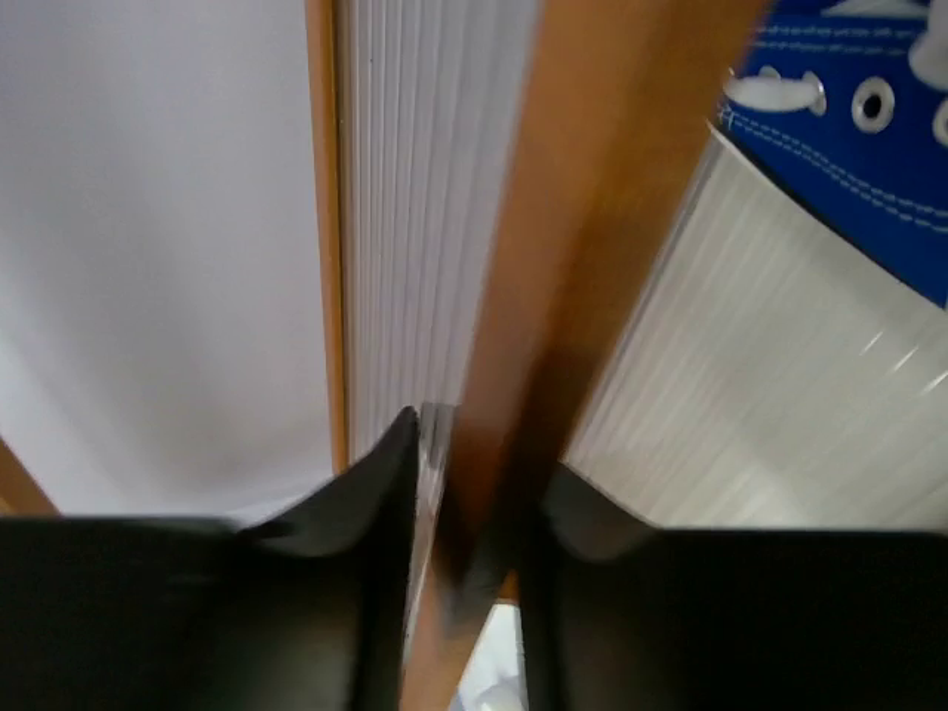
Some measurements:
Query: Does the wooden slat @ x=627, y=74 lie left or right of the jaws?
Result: right
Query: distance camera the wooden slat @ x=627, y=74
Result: 0.053 meters
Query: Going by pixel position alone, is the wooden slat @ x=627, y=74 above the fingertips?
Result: yes
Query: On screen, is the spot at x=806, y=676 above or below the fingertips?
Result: below
